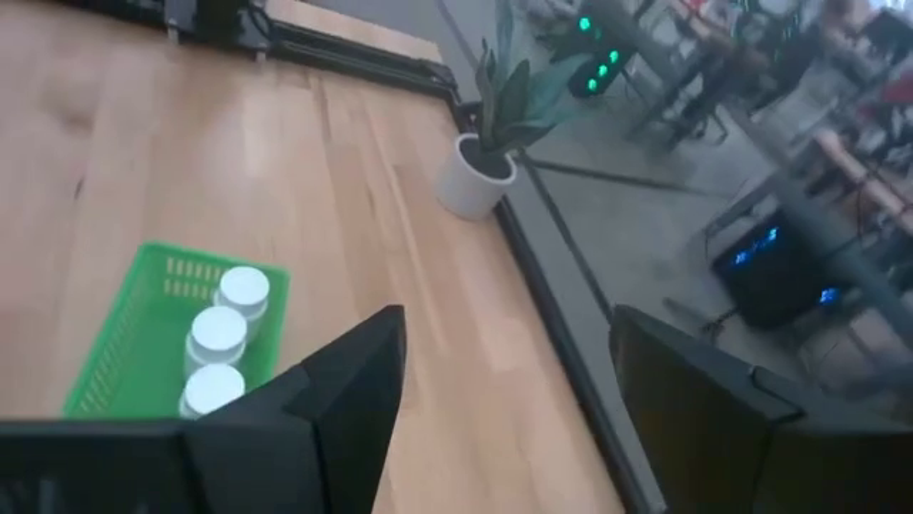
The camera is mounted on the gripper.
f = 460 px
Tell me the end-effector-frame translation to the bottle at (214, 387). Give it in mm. left: 171 mm, down: 133 mm and forward: 160 mm
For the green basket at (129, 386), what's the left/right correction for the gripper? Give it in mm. left: 254 mm
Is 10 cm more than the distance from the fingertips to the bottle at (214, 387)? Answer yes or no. no
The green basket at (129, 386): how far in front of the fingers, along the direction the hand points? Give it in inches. ~7.5 in
